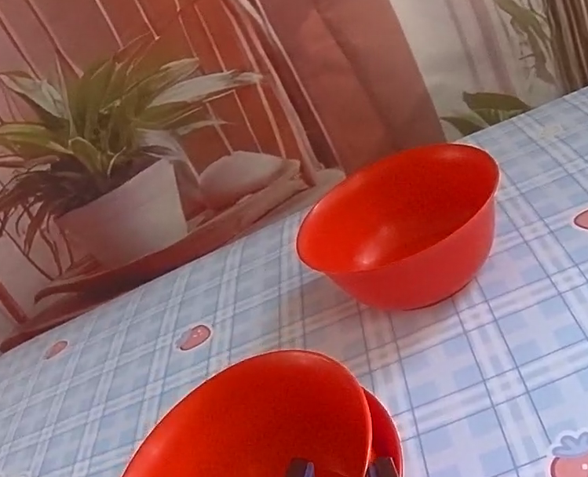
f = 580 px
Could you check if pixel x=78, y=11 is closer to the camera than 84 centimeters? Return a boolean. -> True
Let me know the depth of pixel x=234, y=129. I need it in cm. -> Roughly 58 centimeters.
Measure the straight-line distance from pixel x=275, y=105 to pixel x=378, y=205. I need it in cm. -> 25 centimeters or so.
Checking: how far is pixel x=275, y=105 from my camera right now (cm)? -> That's 58 centimeters.
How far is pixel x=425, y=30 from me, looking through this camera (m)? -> Close to 0.54 meters.
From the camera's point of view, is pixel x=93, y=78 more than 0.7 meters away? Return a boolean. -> False
